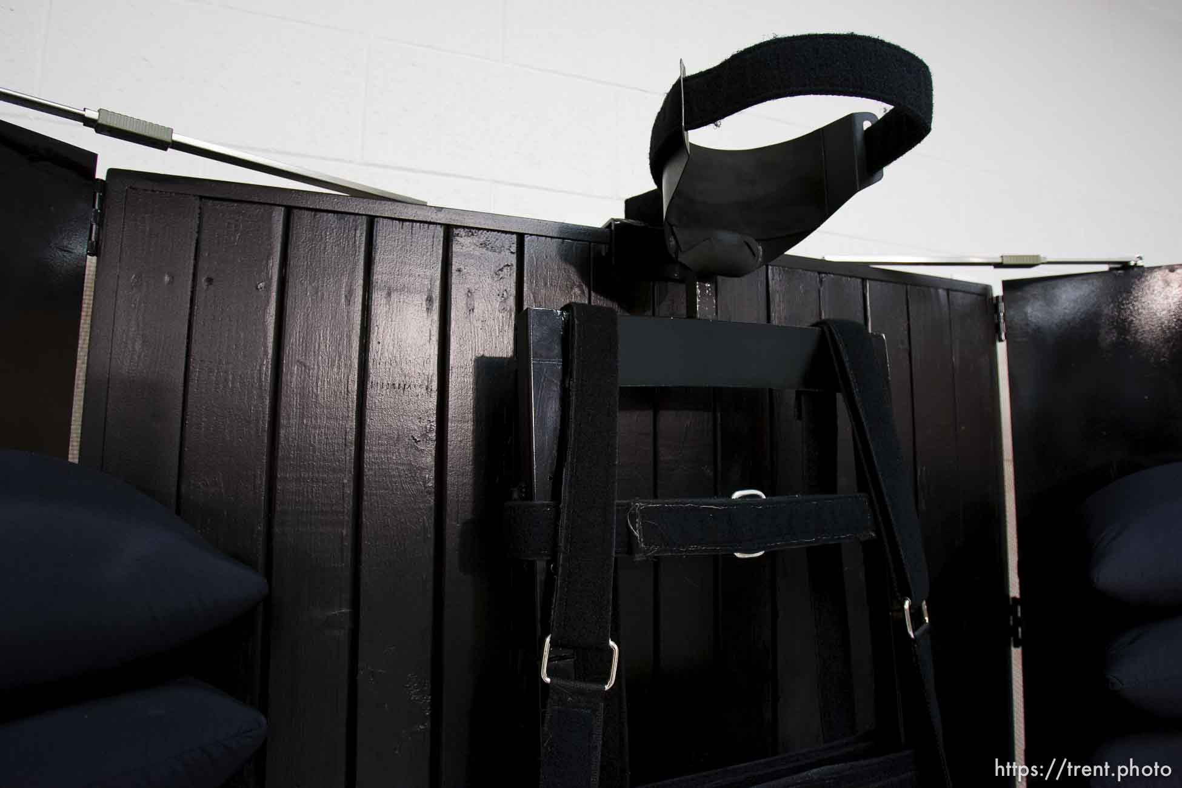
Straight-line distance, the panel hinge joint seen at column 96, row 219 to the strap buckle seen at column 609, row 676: 0.676 meters.
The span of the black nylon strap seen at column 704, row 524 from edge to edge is 0.050 meters.
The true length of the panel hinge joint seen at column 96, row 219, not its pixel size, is 0.079 meters.
